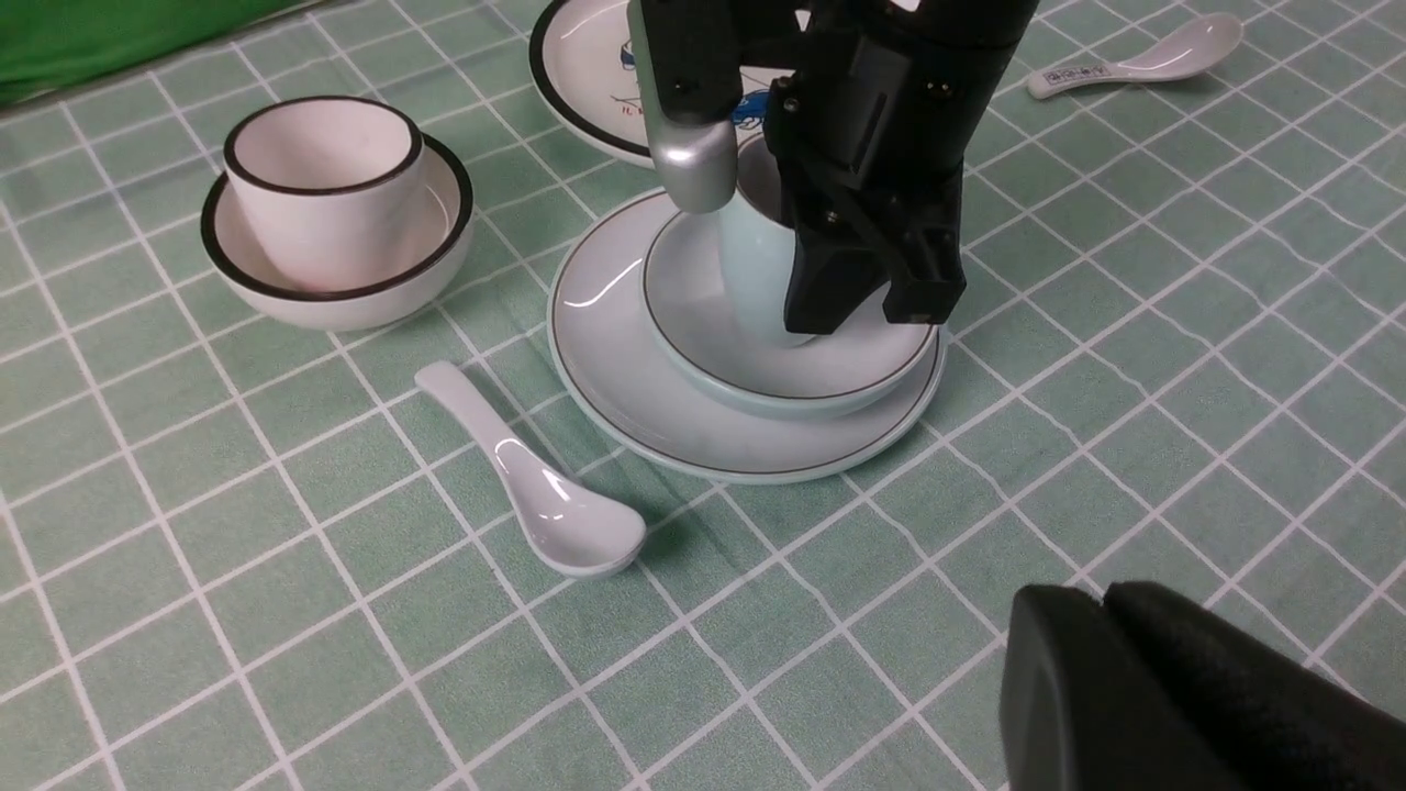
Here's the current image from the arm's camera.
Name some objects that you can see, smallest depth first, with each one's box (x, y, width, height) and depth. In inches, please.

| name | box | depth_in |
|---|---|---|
| white ceramic spoon | [415, 361, 231, 218] | 15.4 |
| white bowl | [201, 135, 272, 197] | 17.2 |
| white cup with black rim | [223, 96, 202, 196] | 17.4 |
| white plate | [640, 212, 298, 208] | 17.5 |
| white plate | [549, 190, 398, 294] | 17.5 |
| white plate | [529, 0, 260, 168] | 22.7 |
| white ceramic spoon | [1026, 13, 217, 86] | 23.5 |

